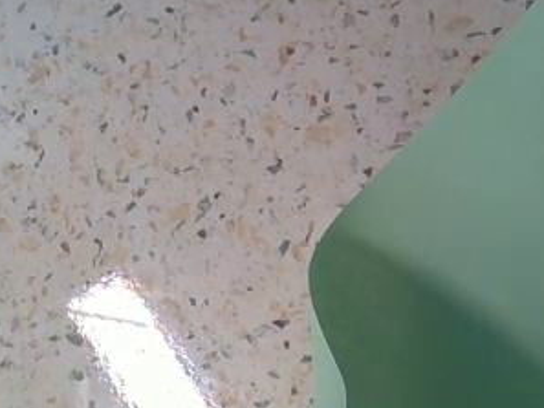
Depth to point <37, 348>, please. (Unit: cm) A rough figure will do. 17 cm
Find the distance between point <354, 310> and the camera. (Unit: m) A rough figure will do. 0.14 m
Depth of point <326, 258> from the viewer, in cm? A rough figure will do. 14 cm
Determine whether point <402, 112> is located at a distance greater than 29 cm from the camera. no
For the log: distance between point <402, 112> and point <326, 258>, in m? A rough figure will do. 0.03 m
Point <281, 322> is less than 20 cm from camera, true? yes
